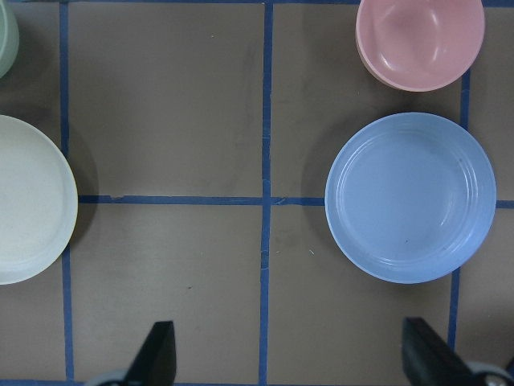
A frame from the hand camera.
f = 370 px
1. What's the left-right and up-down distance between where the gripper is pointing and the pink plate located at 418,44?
17.6 cm to the right, then 20.0 cm up
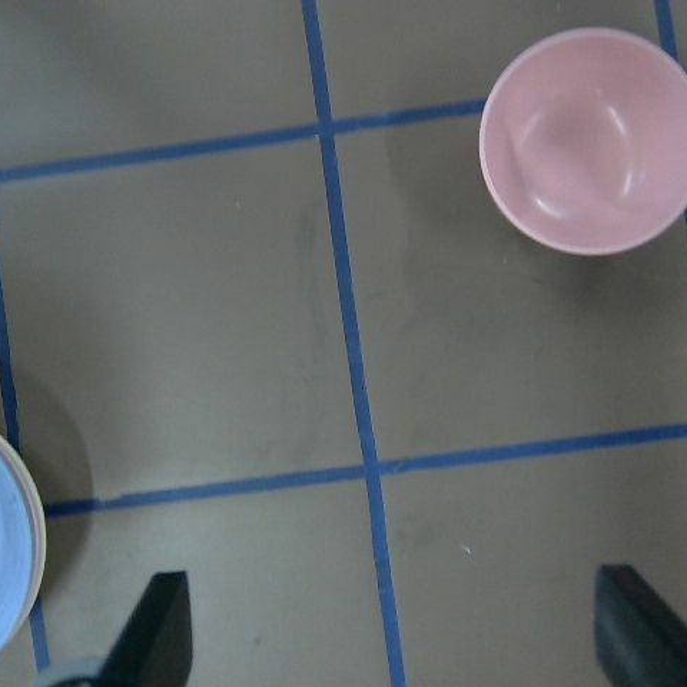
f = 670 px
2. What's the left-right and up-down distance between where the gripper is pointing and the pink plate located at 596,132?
15.9 cm to the right, then 16.6 cm up
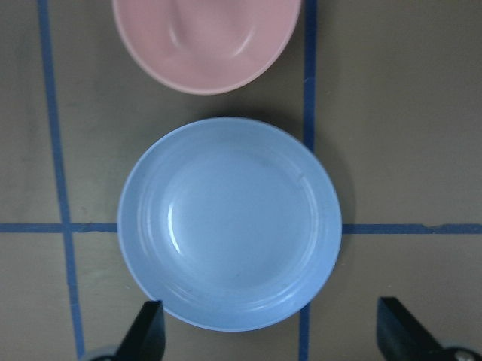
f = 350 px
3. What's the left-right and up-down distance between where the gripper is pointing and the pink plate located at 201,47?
4.8 cm to the left, then 15.7 cm up
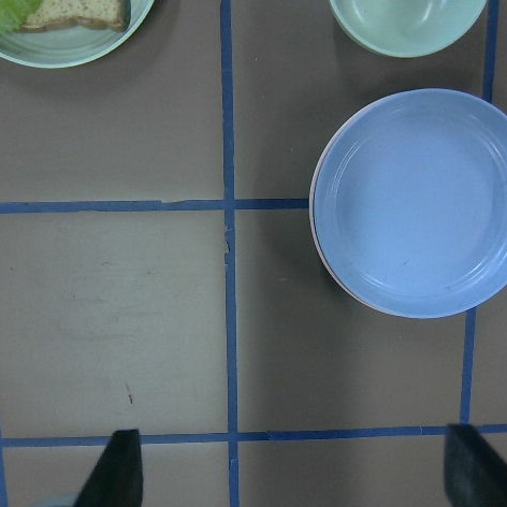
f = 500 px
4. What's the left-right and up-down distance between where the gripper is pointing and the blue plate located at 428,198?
15.3 cm to the right, then 8.0 cm up
